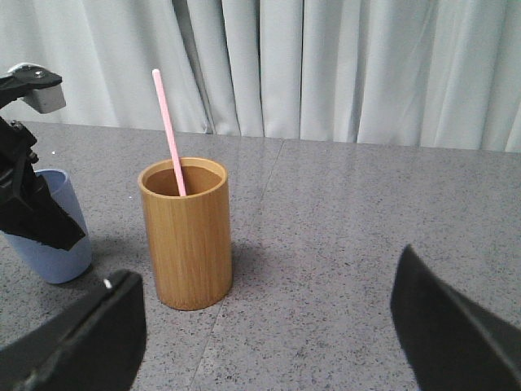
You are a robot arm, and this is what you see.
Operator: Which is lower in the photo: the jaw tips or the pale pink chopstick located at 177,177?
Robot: The jaw tips
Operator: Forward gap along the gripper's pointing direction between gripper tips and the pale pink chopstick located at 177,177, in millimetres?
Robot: ~265 millimetres
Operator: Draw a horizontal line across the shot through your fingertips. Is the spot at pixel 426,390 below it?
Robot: Yes
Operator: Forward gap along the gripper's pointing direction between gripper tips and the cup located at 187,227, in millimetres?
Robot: ~215 millimetres
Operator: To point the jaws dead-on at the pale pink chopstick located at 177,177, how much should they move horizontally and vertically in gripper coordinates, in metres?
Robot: 0.082 metres left; 0.056 metres down
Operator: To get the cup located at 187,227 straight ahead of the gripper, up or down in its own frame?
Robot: Down
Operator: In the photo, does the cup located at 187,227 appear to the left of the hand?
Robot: Yes
